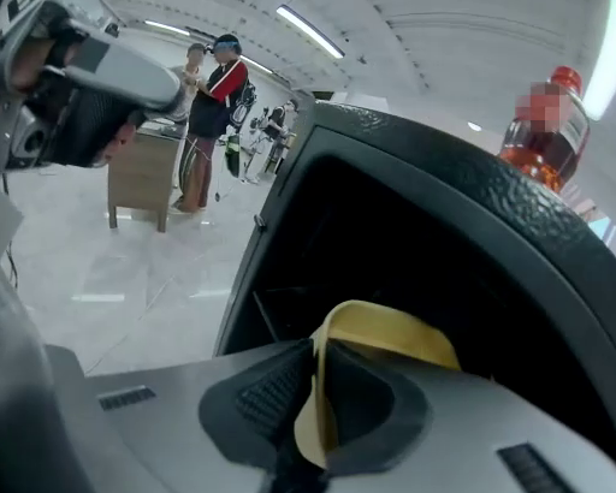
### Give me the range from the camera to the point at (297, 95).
430.8 cm

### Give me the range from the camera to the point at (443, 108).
184.3 cm

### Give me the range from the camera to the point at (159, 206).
101.4 cm

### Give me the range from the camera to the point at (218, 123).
109.7 cm

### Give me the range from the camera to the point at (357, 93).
295.7 cm

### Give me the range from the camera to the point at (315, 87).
351.8 cm

